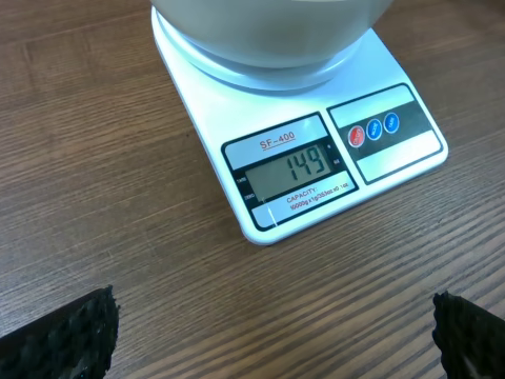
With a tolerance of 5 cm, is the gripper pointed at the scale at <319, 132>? Yep.
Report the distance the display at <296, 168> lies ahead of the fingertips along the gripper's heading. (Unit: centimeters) Roughly 11.5 cm.
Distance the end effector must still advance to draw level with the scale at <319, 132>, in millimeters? Roughly 135 mm.
